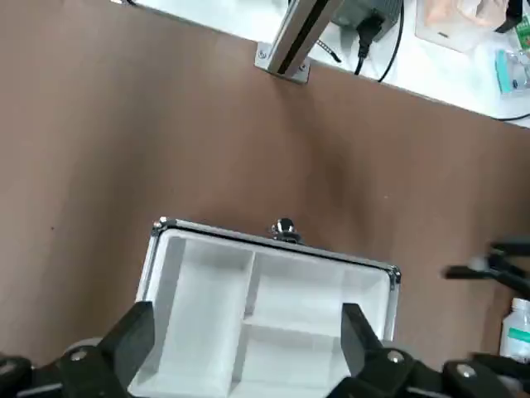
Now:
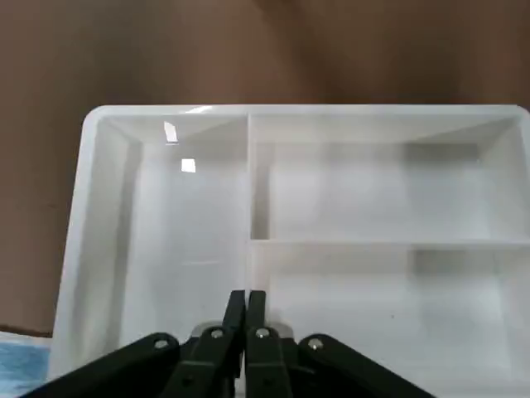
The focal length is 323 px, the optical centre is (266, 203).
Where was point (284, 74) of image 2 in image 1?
[291, 150]
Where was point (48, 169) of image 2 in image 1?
[61, 196]
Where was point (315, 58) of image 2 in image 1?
[319, 142]
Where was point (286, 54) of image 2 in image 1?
[295, 134]
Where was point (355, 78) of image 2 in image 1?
[350, 164]
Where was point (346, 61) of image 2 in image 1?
[344, 149]
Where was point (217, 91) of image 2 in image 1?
[230, 154]
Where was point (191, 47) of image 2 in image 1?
[215, 113]
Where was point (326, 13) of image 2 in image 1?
[333, 107]
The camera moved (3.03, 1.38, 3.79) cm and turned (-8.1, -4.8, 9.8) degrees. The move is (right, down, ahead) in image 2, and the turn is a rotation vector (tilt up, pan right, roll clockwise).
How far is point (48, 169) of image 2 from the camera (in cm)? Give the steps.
In image 1: (61, 196)
Lens distortion: small
Without the rotation = (61, 196) rotated by (8.1, 4.8, -9.8) degrees = (94, 183)
Parallax in x = 94 - 48 = 46 px
Pixels from centre = 94 - 266 = -172 px
Depth = (focal length * move right - pixels from centre * move ahead) / parallax = (323 * 3.03 - (-172) * 3.79) / 46 = (978.69 - (-651.88)) / 46 = 1630.57 / 46 = 35.4 cm
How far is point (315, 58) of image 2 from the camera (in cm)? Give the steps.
In image 1: (319, 142)
Lens distortion: small
Without the rotation = (319, 142) rotated by (8.1, 4.8, -9.8) degrees = (334, 81)
Parallax in y = 81 - 58 = 23 px
Pixels from centre = 81 - 203 = -122 px
Depth = (focal length * move down - pixels from centre * move ahead) / parallax = (323 * 1.38 - (-122) * 3.79) / 23 = (445.74 - (-462.38)) / 23 = 908.12 / 23 = 39.5 cm
